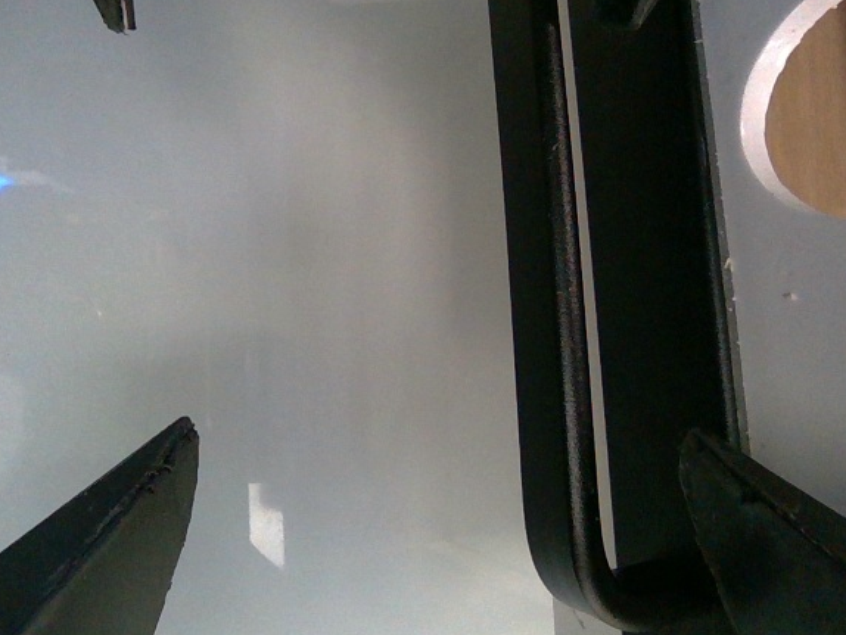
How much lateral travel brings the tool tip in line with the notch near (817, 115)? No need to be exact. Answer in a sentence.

The arm's lateral step to align the jaws with the notch near (817, 115) is 15 centimeters to the right.

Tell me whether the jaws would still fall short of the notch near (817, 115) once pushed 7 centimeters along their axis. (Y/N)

Y

